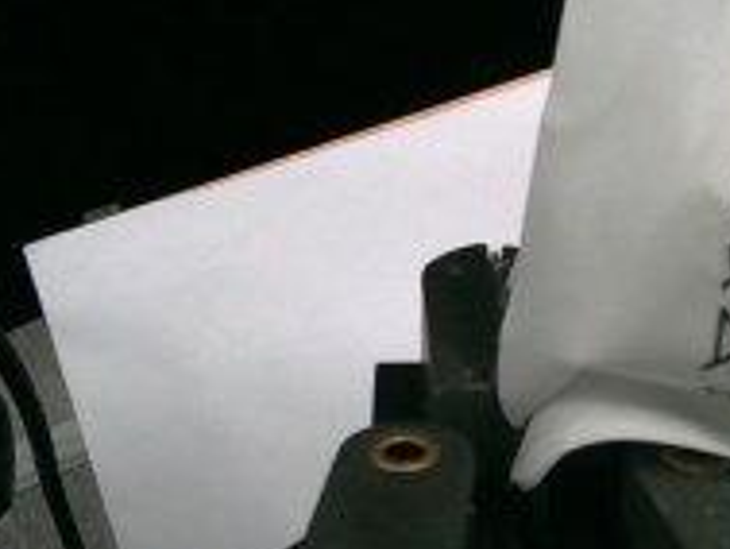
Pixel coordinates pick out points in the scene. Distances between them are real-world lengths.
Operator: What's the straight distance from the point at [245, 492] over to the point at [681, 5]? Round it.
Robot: Around 22 centimeters.
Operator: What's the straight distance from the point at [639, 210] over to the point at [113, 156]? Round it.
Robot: Around 101 centimeters.
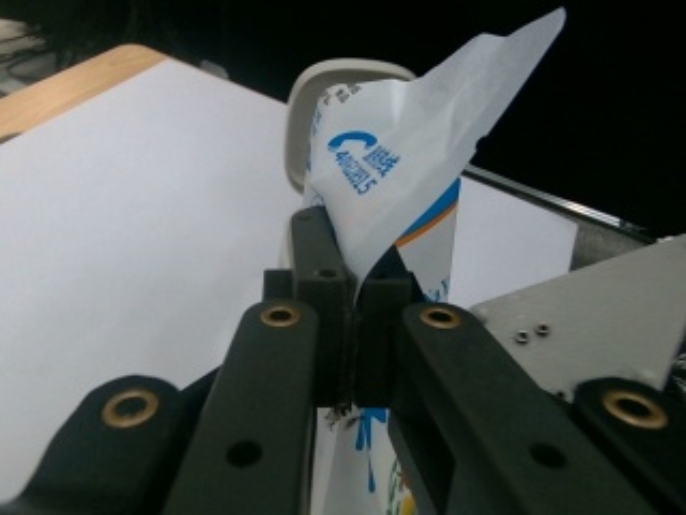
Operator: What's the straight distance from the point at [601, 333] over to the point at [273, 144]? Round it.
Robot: Around 39 centimeters.
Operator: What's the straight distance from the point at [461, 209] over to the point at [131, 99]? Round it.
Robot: Around 37 centimeters.
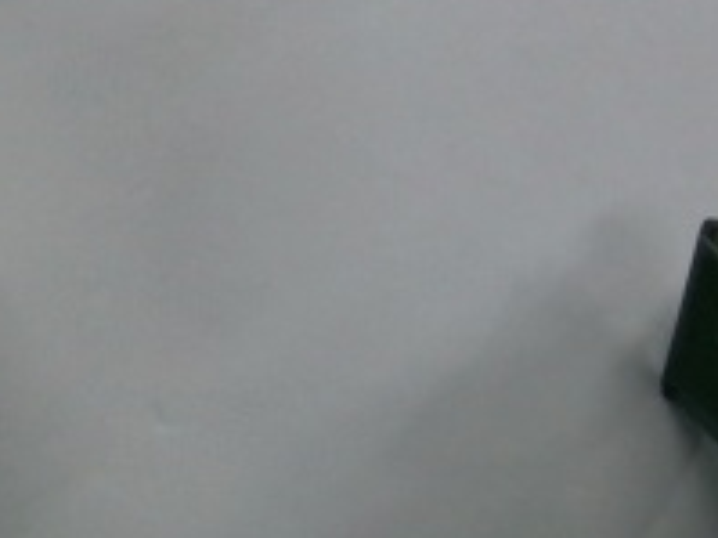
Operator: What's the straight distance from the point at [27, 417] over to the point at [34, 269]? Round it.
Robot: Around 2 centimeters.
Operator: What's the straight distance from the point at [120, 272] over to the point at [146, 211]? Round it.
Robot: Around 1 centimeter.
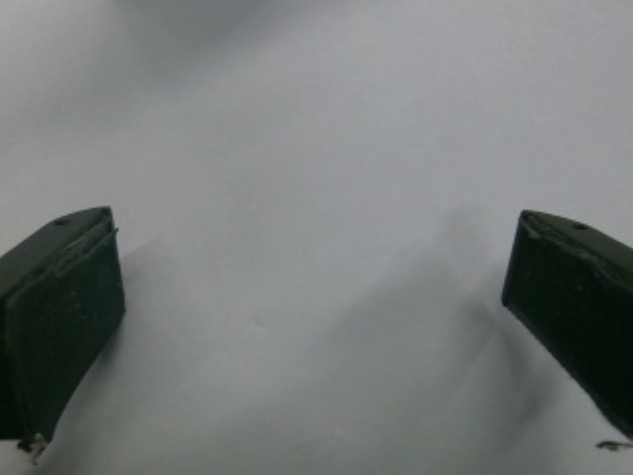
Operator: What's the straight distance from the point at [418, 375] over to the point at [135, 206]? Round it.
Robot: Around 8 centimeters.
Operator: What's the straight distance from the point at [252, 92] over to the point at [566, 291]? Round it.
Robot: Around 10 centimeters.
